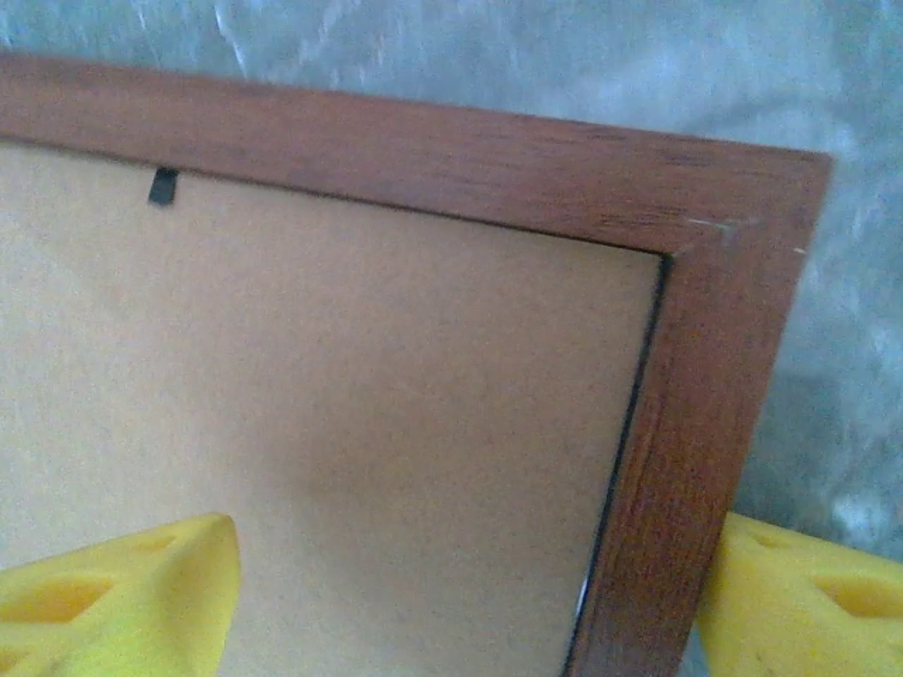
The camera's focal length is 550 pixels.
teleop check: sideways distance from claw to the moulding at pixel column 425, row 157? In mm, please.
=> 5 millimetres left
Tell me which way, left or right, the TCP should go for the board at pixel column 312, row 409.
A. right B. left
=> B
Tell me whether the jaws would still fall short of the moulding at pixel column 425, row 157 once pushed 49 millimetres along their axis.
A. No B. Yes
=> A
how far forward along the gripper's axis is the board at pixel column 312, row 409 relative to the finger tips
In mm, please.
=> 24 millimetres
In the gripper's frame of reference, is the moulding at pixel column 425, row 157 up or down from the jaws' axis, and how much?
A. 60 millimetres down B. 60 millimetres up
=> B
